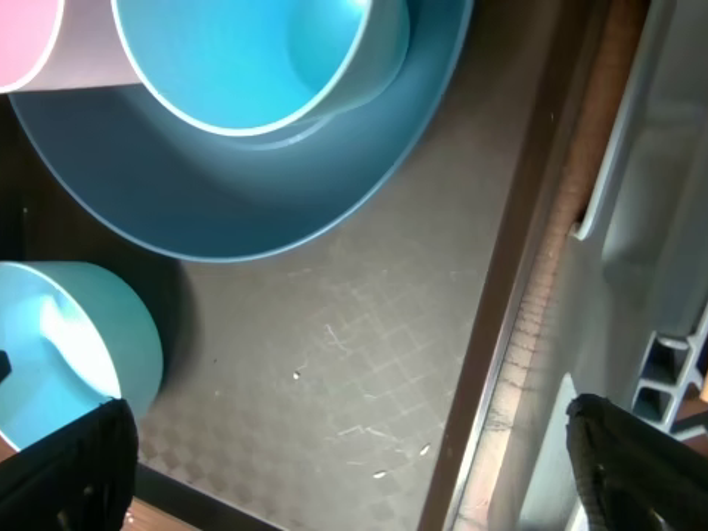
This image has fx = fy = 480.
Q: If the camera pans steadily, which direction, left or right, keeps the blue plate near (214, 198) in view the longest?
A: left
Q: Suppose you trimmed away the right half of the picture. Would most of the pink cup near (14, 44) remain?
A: yes
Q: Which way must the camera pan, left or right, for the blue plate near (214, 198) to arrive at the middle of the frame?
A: left
